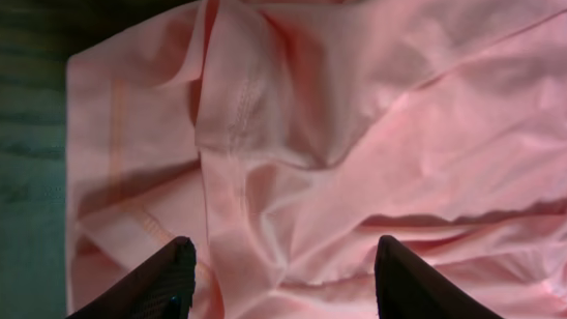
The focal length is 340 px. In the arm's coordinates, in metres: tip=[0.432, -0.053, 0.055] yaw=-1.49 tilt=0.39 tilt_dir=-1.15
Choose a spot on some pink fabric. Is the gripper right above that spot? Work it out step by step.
Pink fabric: at (309, 117)
Spot straight below the gripper: (232, 177)
Offset right in the picture ≈ 0.031 m
Offset up in the picture ≈ 0.025 m
Picture right, in the arm's axes = (cos(yaw), sin(yaw)) = (cos(-1.49), sin(-1.49)) = (0.081, -0.997)
Picture up, in the arm's axes = (-sin(yaw), cos(yaw)) = (0.997, 0.081)
Move = offset right × picture right + offset up × picture up = 0.031 × (0.081, -0.997) + 0.025 × (0.997, 0.081) = (0.027, -0.029) m
Goal = tip + move = (0.432, -0.053) + (0.027, -0.029) = (0.459, -0.082) m
Distance to move = √(0.027² + (-0.029)²) = 0.040 m
Lined up (within 0.02 m)? 0.040 ≥ 0.02, so no
